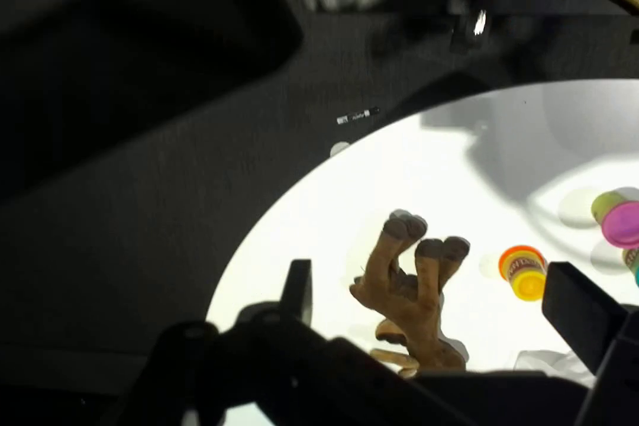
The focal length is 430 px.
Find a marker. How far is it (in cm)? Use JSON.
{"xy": [358, 115], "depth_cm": 124.4}
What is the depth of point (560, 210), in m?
0.488
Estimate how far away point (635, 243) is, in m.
0.435
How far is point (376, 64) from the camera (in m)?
1.187
